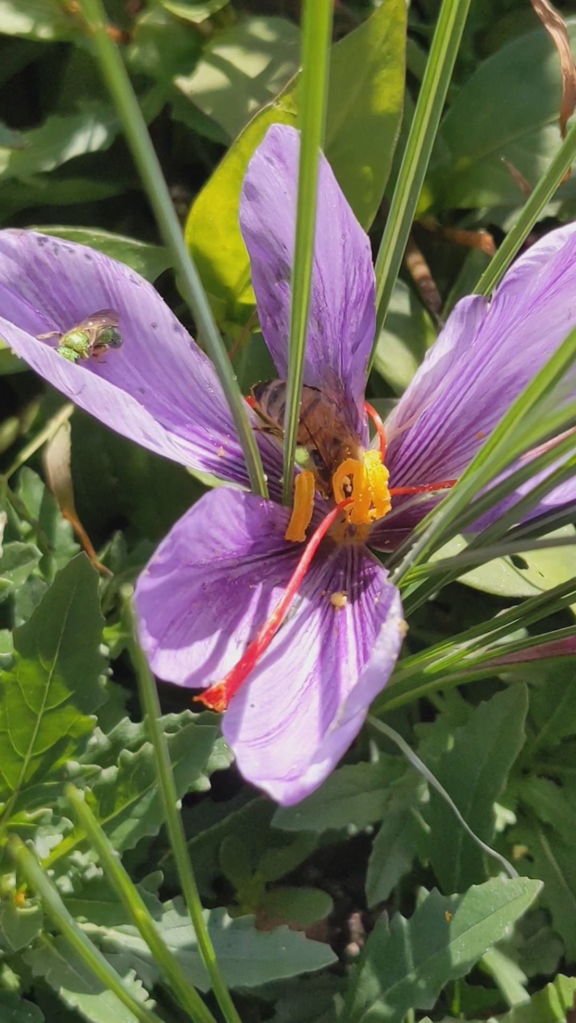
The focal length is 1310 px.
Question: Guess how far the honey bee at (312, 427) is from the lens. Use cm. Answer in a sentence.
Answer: The honey bee at (312, 427) has a depth from the camera of 15.6 cm.

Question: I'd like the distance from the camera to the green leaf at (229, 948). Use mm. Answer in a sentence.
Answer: In this image, the depth of the green leaf at (229, 948) is roughly 154 mm.

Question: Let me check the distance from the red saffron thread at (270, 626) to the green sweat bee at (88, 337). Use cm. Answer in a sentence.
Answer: The green sweat bee at (88, 337) lies at a distance from the red saffron thread at (270, 626) of about 3.7 cm.

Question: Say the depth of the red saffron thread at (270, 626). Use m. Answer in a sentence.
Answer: The estimated depth of the red saffron thread at (270, 626) from the camera is 0.138 m.

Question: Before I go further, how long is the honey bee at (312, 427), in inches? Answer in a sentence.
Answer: The object referred to as the honey bee at (312, 427) is roughly 0.6 in long.

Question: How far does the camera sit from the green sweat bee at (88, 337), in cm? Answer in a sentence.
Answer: The distance from the camera to the green sweat bee at (88, 337) is 14.0 cm.

